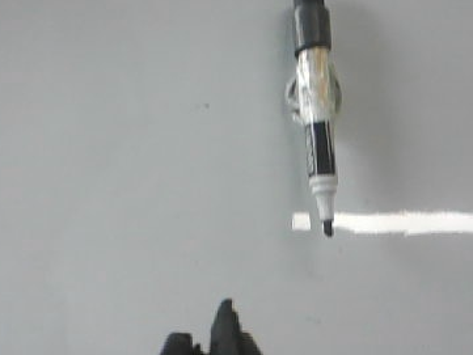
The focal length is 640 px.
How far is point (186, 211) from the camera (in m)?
0.36
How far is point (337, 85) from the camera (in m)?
0.35
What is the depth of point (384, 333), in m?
0.35
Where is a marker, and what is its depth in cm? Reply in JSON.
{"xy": [313, 96], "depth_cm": 33.3}
